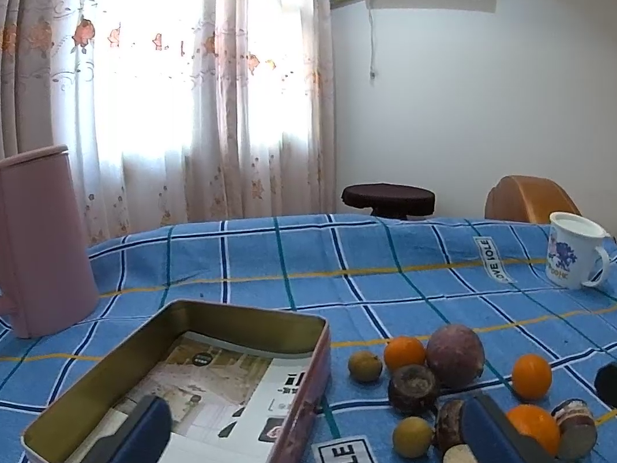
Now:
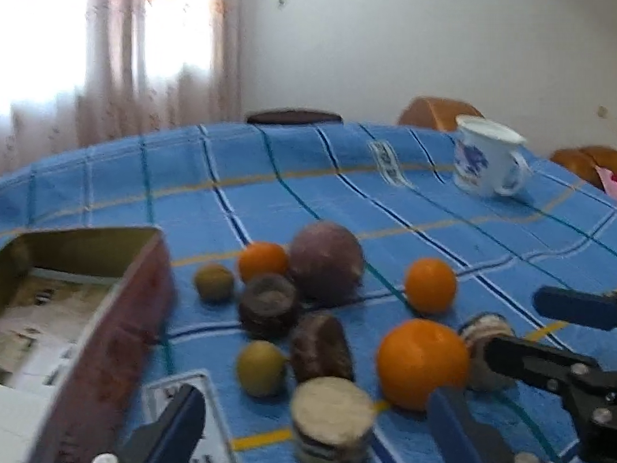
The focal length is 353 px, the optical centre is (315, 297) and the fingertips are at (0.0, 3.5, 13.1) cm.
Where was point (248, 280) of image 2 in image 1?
[396, 368]
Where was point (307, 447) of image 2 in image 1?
out of view
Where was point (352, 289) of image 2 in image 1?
[474, 379]
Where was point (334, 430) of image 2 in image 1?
out of view
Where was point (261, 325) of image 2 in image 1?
[409, 405]
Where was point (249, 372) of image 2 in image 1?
[406, 440]
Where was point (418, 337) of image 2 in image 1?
[526, 418]
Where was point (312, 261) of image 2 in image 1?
[449, 358]
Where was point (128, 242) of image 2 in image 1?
[292, 325]
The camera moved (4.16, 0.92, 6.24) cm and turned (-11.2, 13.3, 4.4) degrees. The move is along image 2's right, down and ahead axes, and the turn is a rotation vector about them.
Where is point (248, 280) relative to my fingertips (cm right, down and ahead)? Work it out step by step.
Same point in image 1: (396, 368)
Lens distortion: small
With the camera's turn undone = (396, 368) rotated by (11.2, -13.3, -4.4) degrees = (314, 294)
Disparity in x = 314 − 248 = 66 px
Pixels from centre = 314 − 315 = -1 px
Depth = (focal length × move right − pixels from centre × move ahead) / disparity = (353 × 4.16 − (-1) × 6.24) / 66 = (1468.48 − (-6.24)) / 66 = 1474.72 / 66 = 22.3 cm
Right of the camera = (x − centre x) × depth / focal length = (248 − 315) × 22.3 / 353 = -4.2 cm
Down from the camera = (y − centre y) × depth / focal length = (280 − 297) × 22.3 / 353 = -1.1 cm
From the fingertips = (right, down, depth) − fingertips = (-4.2, -1.1, 22.3) − (0.0, 3.5, 13.1) = (-4.2, -4.6, 9.2) cm
Is that point where the fingertips would close? no
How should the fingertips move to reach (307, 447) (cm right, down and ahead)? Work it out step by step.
Same point in image 1: out of view, so can't triangulate
Estimated depth ≈ 12.3 cm
Right of the camera ≈ -0.3 cm
Down from the camera ≈ 5.5 cm
From the fingertips = (right, down, depth) − fingertips = (-0.3, 5.5, 12.3) − (0.0, 3.5, 13.1) = (-0.3, 2.0, -0.8) cm
Is that point where the fingertips would close? maybe
